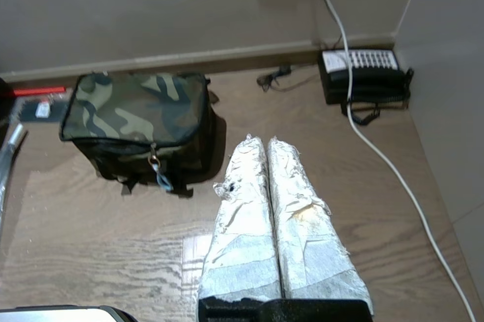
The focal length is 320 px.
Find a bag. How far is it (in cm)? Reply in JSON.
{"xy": [139, 119], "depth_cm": 68.6}
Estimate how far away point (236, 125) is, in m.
0.867
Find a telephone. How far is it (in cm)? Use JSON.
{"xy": [381, 81], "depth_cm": 81.1}
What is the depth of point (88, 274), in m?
0.714
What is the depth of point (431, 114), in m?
0.732
